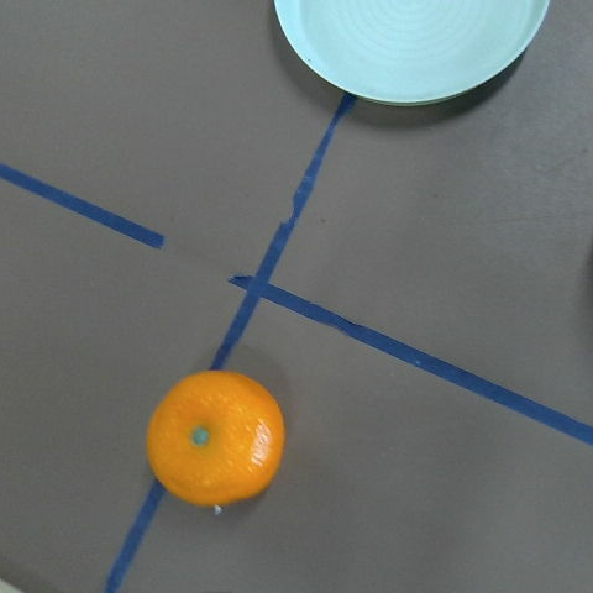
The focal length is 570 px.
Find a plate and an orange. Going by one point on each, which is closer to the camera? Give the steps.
Plate: at (399, 52), depth: about 38.5 cm
Orange: at (215, 439), depth: about 30.2 cm
Compare the depths: 30.2 < 38.5
Closer: orange
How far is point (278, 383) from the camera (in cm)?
35.5
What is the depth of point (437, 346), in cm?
35.0
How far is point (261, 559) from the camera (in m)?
0.337
